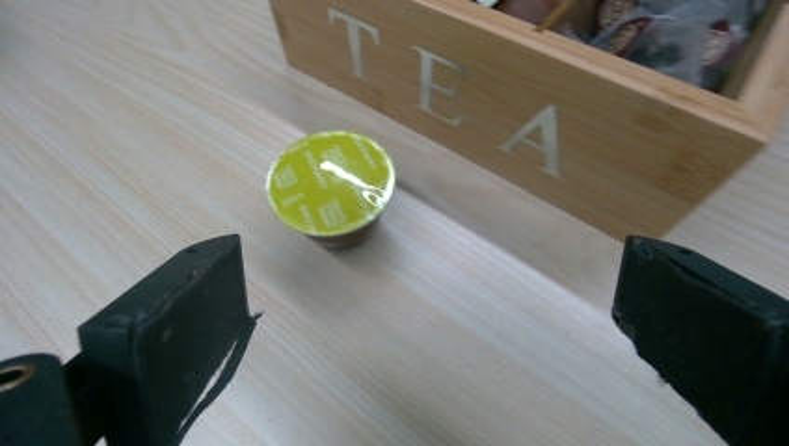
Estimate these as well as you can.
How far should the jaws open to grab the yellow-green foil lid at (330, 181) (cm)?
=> 5.1 cm.
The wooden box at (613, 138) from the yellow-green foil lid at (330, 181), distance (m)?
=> 0.110 m.
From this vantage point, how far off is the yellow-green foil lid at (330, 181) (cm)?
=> 16.5 cm.
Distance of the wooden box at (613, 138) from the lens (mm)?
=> 151 mm.
